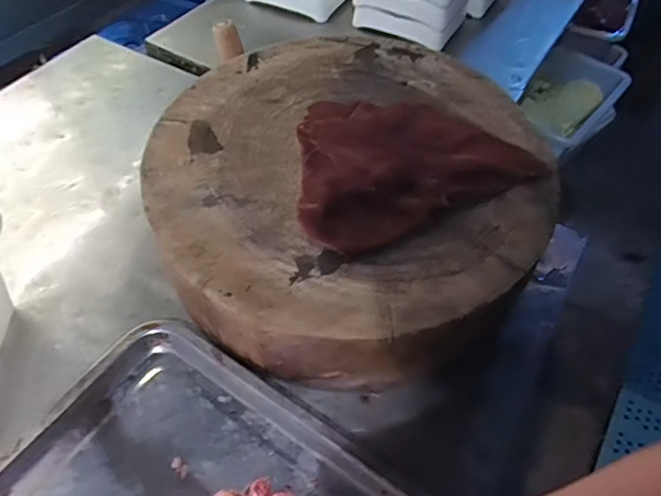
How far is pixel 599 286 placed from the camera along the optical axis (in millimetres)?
1250

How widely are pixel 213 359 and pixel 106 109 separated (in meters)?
0.427

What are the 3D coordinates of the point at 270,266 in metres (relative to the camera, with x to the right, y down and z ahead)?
(-0.052, 0.016, 0.471)

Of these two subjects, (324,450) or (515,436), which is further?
(515,436)

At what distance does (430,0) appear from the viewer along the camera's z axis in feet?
2.533

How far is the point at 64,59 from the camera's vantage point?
831 millimetres

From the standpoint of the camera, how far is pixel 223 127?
56.5 centimetres

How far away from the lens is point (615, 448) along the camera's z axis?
46.72 inches

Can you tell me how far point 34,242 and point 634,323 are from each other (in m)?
1.260

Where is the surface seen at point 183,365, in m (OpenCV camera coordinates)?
(-0.139, 0.111, 0.521)

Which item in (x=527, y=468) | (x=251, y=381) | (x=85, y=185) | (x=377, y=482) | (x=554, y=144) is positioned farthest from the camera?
(x=527, y=468)

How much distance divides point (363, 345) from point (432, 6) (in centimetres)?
55.3

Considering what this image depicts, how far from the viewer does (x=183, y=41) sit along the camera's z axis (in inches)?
33.41

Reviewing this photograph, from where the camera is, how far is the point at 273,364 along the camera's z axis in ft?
1.605

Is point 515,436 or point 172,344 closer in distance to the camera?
point 172,344

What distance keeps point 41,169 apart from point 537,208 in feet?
1.887

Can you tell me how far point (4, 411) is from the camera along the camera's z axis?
0.493 m

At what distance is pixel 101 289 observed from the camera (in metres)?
0.577

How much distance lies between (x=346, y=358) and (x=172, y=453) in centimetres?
17.3

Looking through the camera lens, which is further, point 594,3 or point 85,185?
point 594,3

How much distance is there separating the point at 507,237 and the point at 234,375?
0.904ft

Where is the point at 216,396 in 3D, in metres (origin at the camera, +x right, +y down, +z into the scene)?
(-0.104, 0.136, 0.505)

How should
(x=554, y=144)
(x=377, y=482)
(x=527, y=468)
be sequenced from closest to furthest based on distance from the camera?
(x=377, y=482) < (x=554, y=144) < (x=527, y=468)
